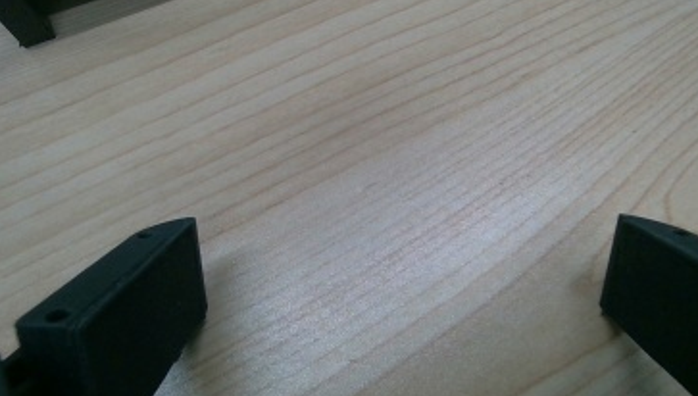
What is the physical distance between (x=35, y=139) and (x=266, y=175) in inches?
2.38

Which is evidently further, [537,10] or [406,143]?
[537,10]

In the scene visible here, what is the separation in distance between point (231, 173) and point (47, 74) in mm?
64

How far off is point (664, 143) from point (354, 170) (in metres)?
0.079

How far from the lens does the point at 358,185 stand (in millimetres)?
99

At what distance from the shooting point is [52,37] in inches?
4.79

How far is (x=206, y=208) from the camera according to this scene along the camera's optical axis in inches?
3.78

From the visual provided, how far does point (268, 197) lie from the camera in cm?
9.7

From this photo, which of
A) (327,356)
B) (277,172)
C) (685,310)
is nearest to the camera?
(685,310)

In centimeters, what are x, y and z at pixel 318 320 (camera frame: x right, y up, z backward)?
(-0.6, -2.5, -8.4)

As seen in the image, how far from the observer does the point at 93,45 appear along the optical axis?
12.1 cm

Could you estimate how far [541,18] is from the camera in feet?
0.413

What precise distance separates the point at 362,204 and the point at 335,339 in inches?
1.20

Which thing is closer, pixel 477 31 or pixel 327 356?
pixel 327 356

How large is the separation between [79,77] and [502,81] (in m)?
0.116

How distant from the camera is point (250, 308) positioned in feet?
0.279

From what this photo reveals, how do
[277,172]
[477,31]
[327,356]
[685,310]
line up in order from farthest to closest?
[477,31]
[277,172]
[327,356]
[685,310]

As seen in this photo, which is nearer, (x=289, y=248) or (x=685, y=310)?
(x=685, y=310)

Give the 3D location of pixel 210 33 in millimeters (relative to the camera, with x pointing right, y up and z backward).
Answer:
(-40, 48, -123)

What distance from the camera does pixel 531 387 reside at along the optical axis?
7.7 cm

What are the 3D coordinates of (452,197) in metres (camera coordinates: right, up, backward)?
(0.024, 0.000, -0.097)

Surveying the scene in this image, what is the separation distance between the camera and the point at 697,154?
10.2 centimetres
